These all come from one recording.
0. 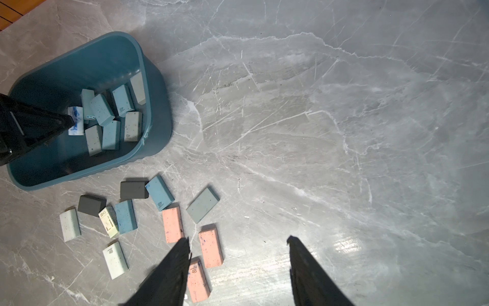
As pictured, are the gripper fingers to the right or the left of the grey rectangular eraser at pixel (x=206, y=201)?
right
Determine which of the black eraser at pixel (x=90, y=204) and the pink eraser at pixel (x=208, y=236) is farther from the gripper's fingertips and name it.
black eraser
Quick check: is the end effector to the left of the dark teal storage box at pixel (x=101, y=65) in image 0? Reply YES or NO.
NO
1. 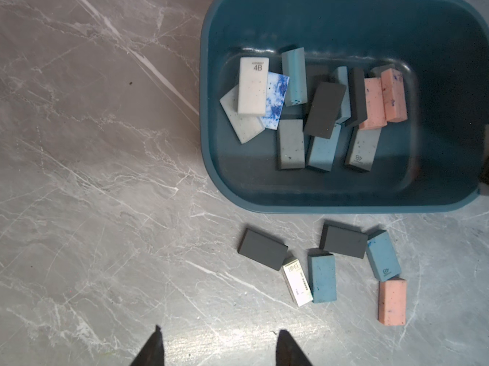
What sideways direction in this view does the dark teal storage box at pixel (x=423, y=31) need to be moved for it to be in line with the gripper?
left
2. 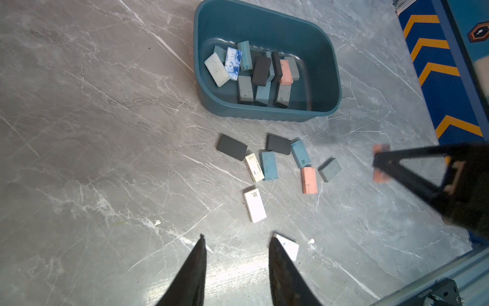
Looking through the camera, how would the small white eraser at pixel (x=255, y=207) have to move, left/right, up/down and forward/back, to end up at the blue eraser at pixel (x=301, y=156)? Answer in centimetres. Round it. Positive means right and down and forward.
[+9, -7, +4]
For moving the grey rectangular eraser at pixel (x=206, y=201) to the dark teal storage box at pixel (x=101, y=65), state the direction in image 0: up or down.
up
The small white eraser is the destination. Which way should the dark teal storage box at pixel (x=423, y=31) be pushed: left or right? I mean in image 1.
left
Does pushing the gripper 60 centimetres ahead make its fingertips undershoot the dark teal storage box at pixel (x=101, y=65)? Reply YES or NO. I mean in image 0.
NO
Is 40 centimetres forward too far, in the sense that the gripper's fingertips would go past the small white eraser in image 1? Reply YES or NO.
YES
